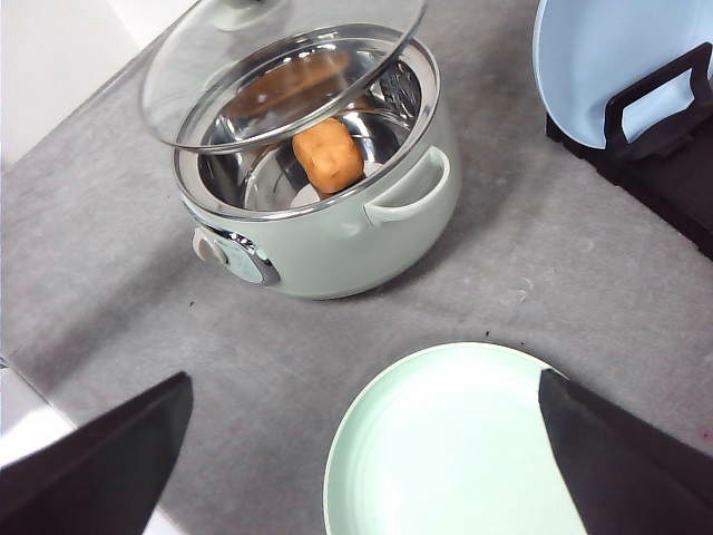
Find how much deeper the point at [62, 388] is than the pale mint-green shallow plate @ [446, 457] in this image.
A) 5.5 in
B) 0.6 in
C) 1.2 in
D) 2.6 in
A
Which object lies further away from the lens, the rounded orange-brown potato @ [329, 154] or the side handle @ [409, 190]?
A) the rounded orange-brown potato
B) the side handle
A
Hey, which is nearer the camera, the point at [537, 23] or the point at [41, 404]?
A) the point at [537, 23]
B) the point at [41, 404]
A
Distance between the pale mint-green shallow plate @ [446, 457] and the side handle @ [409, 190] please
A) 12.8 in
B) 7.7 in
B
I'd like the distance from the camera to the point at [663, 394].
A) 13.9 in
B) 5.1 in
C) 8.4 in
A
Say whether the point at [491, 46] sits closer to the lens than the point at [447, 504] does.
A) No
B) Yes
A
